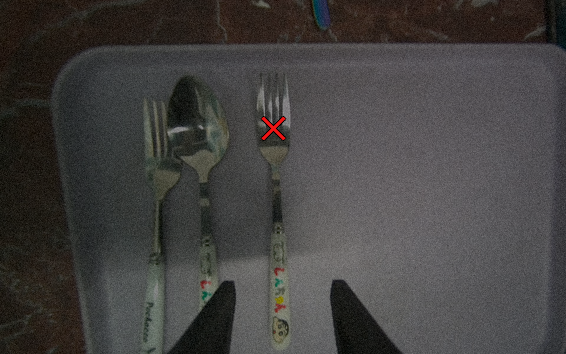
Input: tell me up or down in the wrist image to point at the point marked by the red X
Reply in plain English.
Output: Camera frame says up.
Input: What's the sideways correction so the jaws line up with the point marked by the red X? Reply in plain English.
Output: Close to 0.007 m left.
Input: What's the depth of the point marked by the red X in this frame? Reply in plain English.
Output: The camera is 0.142 m from the point marked by the red X.
